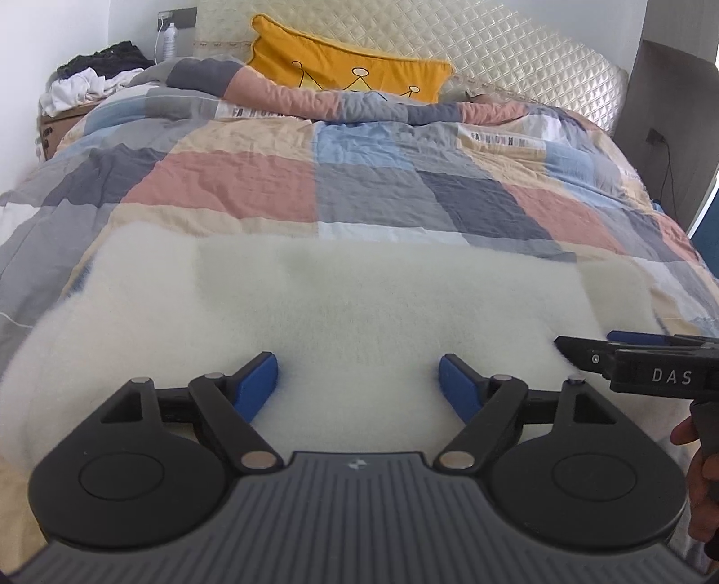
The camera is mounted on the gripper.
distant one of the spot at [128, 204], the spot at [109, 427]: the spot at [128, 204]
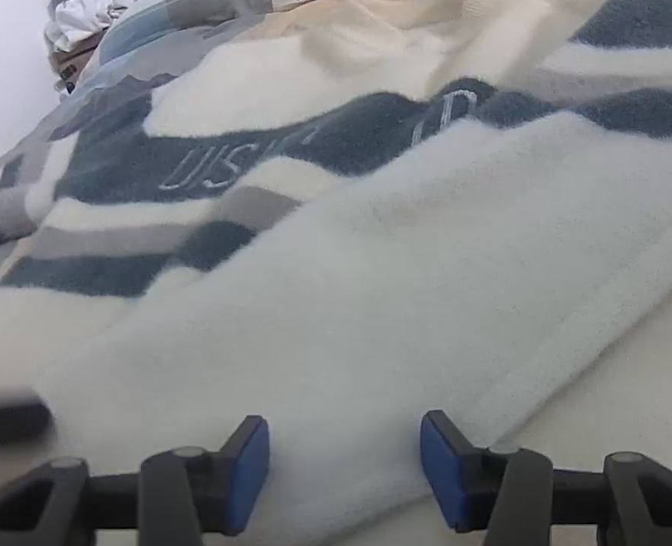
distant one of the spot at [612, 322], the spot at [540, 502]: the spot at [612, 322]
